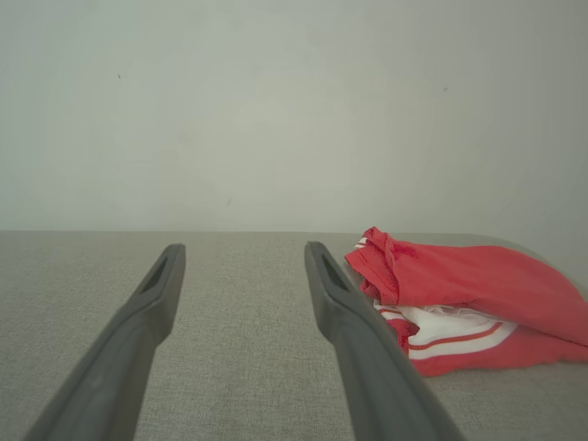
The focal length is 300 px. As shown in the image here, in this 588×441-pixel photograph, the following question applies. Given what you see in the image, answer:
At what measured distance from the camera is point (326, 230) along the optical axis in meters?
0.629

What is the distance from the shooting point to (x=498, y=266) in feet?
1.104

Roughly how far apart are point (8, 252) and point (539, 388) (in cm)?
60.9

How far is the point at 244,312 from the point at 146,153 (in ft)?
1.444

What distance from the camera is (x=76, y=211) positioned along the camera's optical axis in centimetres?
60.8

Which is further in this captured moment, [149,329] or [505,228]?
[505,228]

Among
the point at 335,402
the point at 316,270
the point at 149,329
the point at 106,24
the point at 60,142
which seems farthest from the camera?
the point at 60,142

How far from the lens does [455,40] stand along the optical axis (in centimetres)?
51.8

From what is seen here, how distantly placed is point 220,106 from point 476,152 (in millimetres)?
462

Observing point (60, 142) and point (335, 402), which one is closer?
point (335, 402)

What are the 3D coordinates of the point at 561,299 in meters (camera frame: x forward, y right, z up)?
(0.274, 0.230, -0.069)

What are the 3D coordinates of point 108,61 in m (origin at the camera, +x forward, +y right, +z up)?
(0.514, -0.332, 0.287)

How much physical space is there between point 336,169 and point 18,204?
703 mm

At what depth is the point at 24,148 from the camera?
0.560 metres

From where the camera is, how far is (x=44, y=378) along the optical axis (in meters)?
0.200

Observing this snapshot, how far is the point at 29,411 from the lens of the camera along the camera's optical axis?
0.576ft

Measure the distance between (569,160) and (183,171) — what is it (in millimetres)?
706

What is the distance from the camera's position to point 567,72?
1.751 ft

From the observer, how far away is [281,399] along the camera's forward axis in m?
0.202

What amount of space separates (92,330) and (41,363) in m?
0.045

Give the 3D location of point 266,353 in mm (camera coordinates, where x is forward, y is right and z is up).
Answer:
(236, -22, -108)

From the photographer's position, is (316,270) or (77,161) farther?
(77,161)

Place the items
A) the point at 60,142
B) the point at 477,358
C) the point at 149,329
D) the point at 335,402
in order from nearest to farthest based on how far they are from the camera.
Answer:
the point at 149,329 → the point at 335,402 → the point at 477,358 → the point at 60,142
